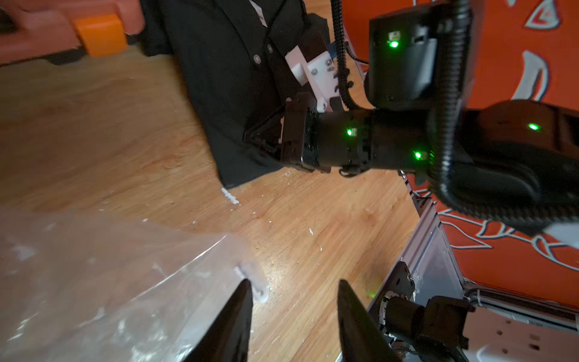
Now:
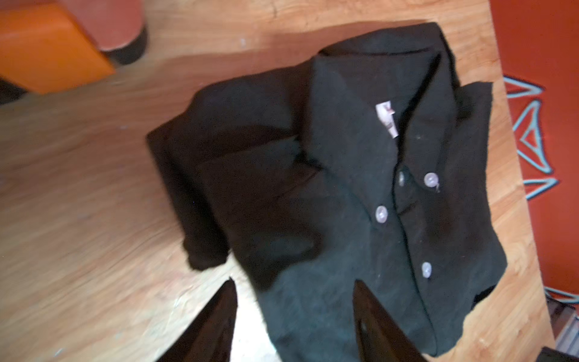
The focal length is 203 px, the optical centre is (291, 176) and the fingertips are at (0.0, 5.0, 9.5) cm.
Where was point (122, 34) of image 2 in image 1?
[135, 27]
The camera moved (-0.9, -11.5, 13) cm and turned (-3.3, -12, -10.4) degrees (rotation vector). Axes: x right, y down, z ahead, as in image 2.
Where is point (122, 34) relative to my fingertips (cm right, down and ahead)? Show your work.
Match in image 1: (135, 27)
Lens distortion: small
Without the rotation = (135, 27) rotated by (3.3, 12, 10.4) degrees = (215, 6)
Disparity in x = 215 − 122 = 93 px
Pixels from centre = 215 − 291 = -76 px
Depth = (focal length × move right − pixels from centre × move ahead) / disparity = (203 × (-0.9) − (-76) × 13) / 93 = (-182.7 − (-988)) / 93 = 805.3 / 93 = 8.7 cm
Right of the camera ≈ -7.3 cm
Down from the camera ≈ -5.7 cm
From the fingertips = (right, down, depth) − fingertips = (-7.3, -5.7, 8.7) − (0.0, 5.0, 9.5) = (-7.3, -10.7, -0.8) cm
Between the fingers? no
